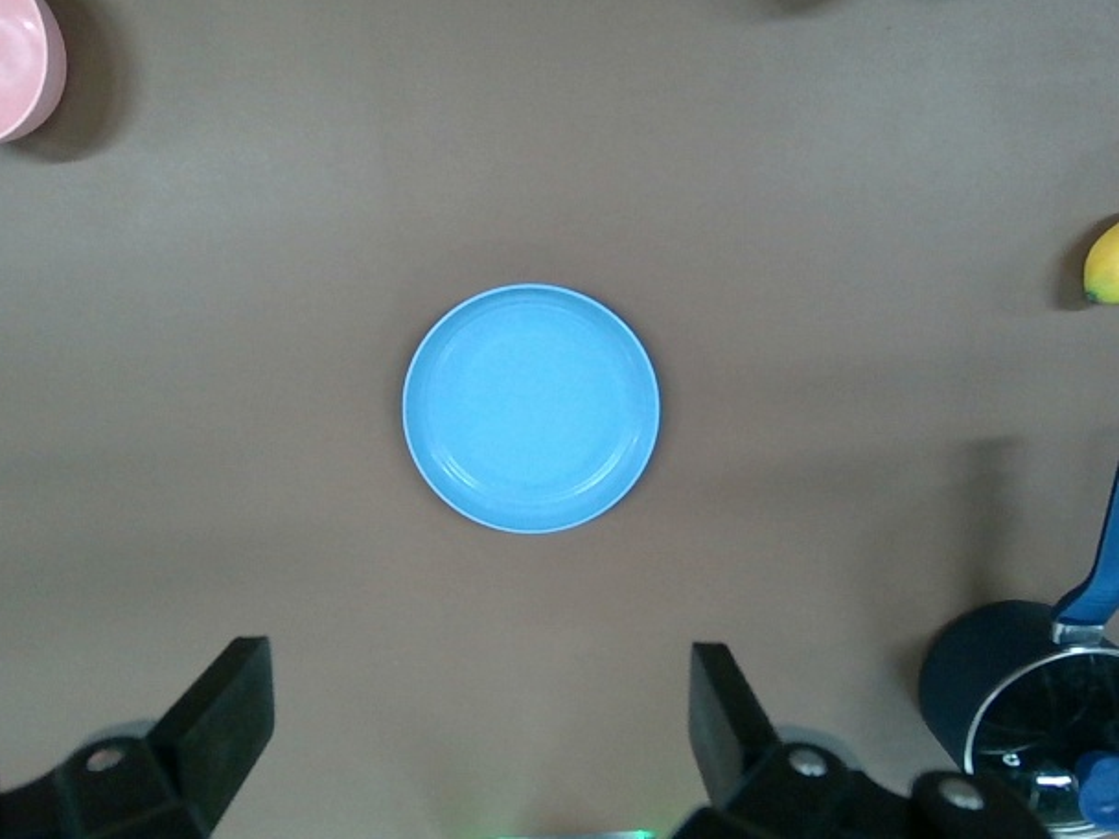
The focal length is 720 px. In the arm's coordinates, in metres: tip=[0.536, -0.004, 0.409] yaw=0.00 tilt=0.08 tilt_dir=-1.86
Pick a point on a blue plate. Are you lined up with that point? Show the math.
Blue plate: at (532, 398)
Going straight down, the gripper lands at: (527, 376)
Offset right in the image ≈ 0.004 m
Offset up in the image ≈ -0.018 m
Image right, in the arm's axes = (cos(yaw), sin(yaw)) = (cos(0.00), sin(0.00)) = (1.000, 0.000)
Image up, in the arm's axes = (-sin(yaw), cos(yaw)) = (0.000, 1.000)
Move = offset right × image right + offset up × image up = 0.004 × (1.000, 0.000) + (-0.018) × (0.000, 1.000) = (0.004, -0.018) m
New position = tip + move = (0.536, -0.004) + (0.004, -0.018) = (0.540, -0.022) m
Length of the move = √(0.004² + (-0.018)²) = 0.018 m
Lined up (within 0.02 m)? 0.018 < 0.02, so yes
